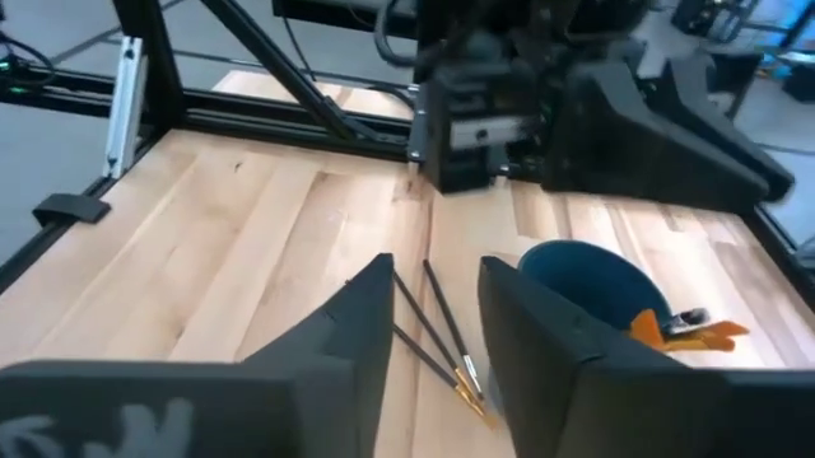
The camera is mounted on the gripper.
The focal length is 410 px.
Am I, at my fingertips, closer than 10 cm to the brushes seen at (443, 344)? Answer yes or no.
No.
